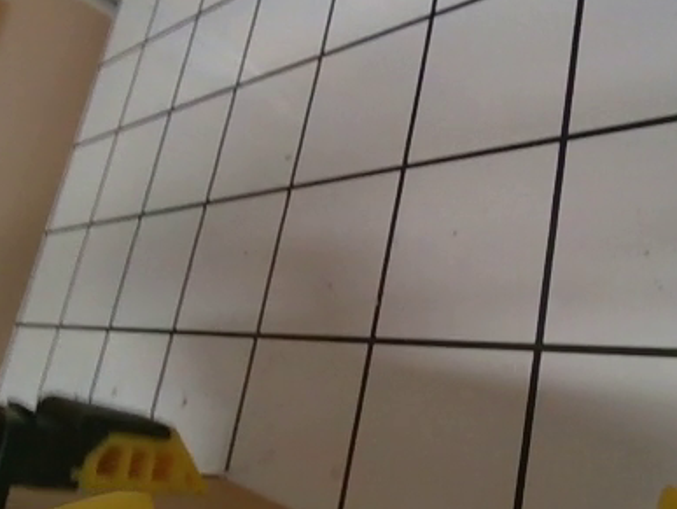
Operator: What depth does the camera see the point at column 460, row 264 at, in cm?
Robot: That's 33.9cm.
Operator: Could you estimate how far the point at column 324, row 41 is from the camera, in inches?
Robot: I'd estimate 19.4in.
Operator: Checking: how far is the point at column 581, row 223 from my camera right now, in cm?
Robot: Somewhere near 29.7cm.
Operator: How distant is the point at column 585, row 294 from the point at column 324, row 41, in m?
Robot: Roughly 0.290m in a straight line.
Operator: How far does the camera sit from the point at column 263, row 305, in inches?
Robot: About 17.5in.
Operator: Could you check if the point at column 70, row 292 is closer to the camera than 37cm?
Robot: No.
